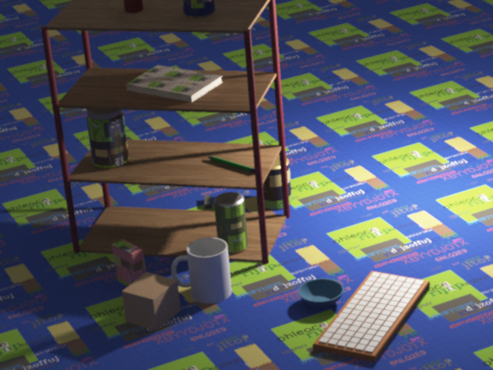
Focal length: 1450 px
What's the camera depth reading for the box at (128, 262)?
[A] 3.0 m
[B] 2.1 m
A
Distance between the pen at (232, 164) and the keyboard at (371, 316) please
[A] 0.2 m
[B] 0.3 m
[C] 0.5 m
C
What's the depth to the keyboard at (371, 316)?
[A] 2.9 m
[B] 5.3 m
A
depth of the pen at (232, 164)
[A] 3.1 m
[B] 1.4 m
A
